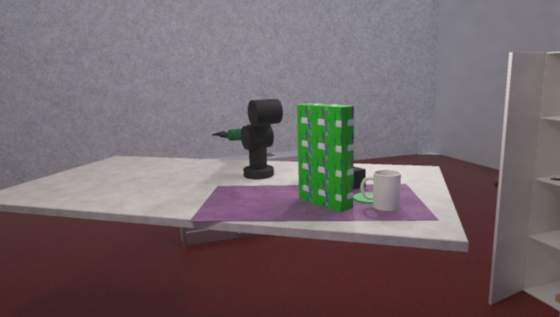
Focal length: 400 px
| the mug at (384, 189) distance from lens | 1.14 metres. |
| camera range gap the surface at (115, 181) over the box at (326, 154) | 0.42 metres. |
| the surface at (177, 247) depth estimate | 2.75 metres. |
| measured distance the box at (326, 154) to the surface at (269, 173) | 0.44 metres. |
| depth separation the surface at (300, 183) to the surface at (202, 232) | 1.49 metres. |
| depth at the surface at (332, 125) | 1.13 metres. |
